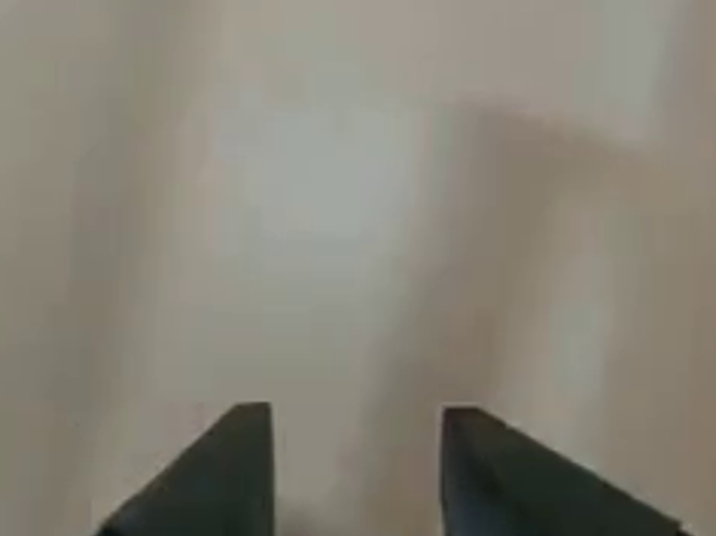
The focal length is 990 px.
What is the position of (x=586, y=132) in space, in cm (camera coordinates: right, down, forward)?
(4.3, -2.6, 19.4)

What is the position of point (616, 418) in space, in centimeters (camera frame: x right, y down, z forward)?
(5.0, 2.9, 19.6)

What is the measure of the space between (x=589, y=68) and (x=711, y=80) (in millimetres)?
25

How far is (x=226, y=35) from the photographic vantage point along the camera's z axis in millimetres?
180

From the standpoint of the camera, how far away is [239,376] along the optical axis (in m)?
0.182

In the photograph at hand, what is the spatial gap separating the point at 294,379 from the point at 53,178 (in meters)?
0.057

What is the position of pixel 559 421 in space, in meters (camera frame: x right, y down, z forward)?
(0.038, 0.030, 0.194)

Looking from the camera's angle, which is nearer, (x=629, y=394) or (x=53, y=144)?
(x=53, y=144)

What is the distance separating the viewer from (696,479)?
0.200m

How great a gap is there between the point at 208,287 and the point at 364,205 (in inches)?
1.29

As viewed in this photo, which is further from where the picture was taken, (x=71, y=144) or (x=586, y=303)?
(x=586, y=303)

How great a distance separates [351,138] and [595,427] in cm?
7.3

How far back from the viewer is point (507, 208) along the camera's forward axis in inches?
7.53

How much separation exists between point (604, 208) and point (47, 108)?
0.107 m

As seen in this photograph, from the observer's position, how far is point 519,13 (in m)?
0.191

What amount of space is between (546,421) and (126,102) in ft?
0.327

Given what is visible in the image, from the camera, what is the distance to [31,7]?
0.173 meters

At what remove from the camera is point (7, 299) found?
0.567ft

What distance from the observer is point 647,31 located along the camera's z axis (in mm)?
196

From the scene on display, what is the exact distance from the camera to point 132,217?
177 millimetres

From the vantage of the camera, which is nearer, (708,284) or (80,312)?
(80,312)
